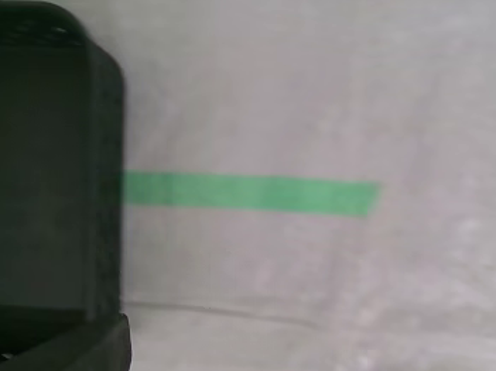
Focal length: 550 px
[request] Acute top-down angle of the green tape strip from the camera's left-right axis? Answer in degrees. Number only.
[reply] 3
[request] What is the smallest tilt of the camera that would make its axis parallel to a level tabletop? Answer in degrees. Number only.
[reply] 83
